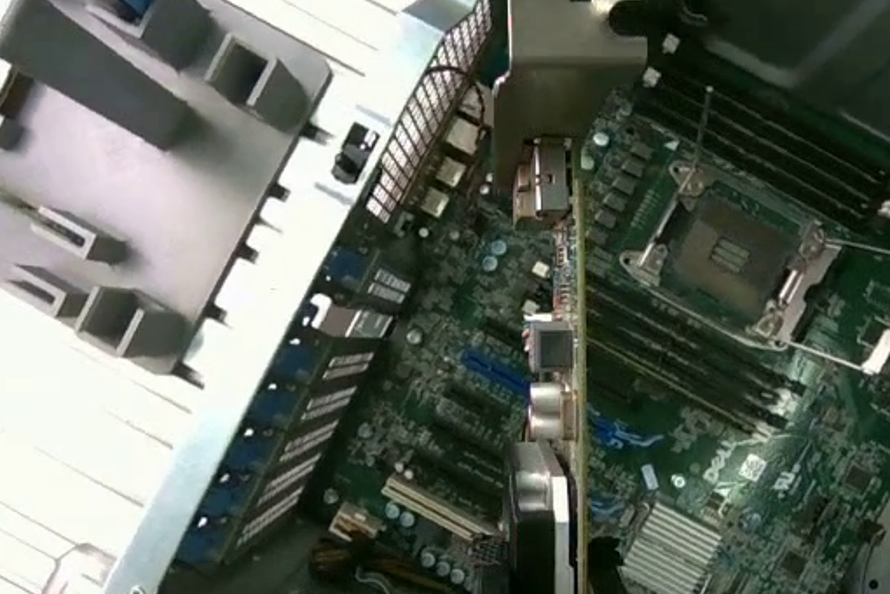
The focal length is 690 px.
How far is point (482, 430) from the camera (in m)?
0.38
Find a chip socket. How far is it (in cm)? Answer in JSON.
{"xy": [730, 254], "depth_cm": 37.2}
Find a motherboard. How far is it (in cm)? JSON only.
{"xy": [780, 341], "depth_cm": 37.0}
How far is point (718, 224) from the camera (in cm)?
37.1
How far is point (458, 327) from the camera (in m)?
0.38
